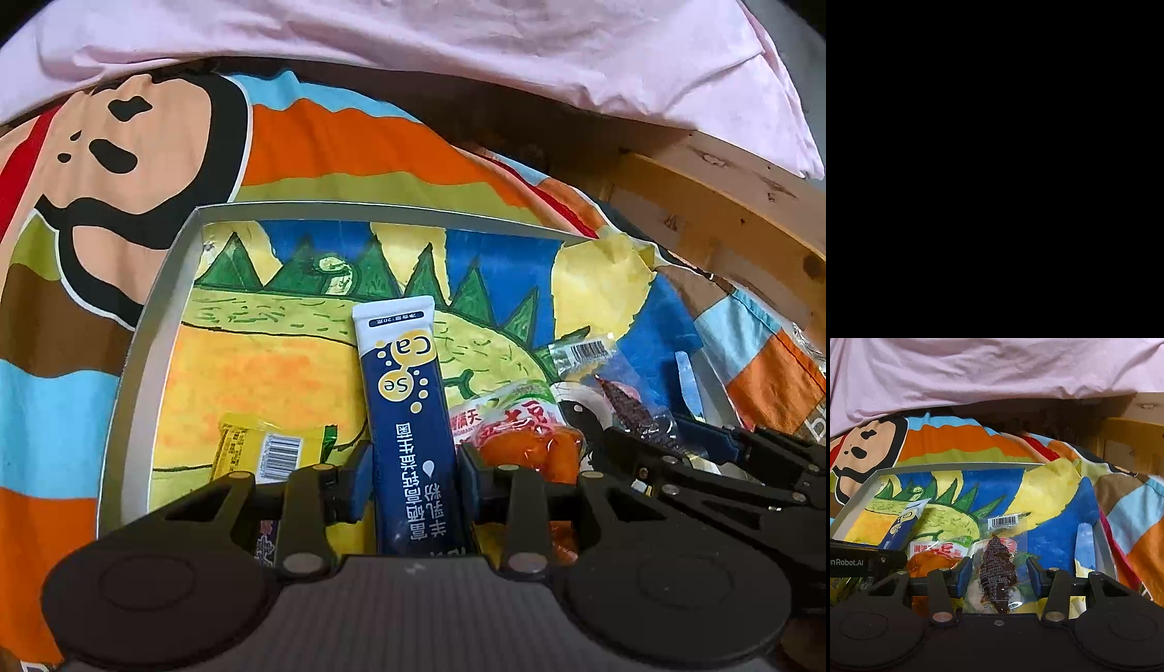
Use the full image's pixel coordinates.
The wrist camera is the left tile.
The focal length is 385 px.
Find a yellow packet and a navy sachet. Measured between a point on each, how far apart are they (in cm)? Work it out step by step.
Yellow packet: at (264, 450), depth ≈ 15.6 cm
Navy sachet: at (411, 414), depth ≈ 16.1 cm
Gap in the image plane ≈ 6.7 cm
Depth gap = 16.1 - 15.6 = 0.5 cm
Total distance = √(gap in the image plane² + depth gap²) = √(6.7² + 0.5²) = 6.7 cm
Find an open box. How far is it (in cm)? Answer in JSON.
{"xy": [155, 331], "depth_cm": 16.7}
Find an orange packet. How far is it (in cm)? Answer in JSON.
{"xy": [522, 439], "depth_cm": 16.9}
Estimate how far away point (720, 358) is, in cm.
24.3
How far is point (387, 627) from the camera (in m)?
0.046
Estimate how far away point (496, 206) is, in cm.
29.6
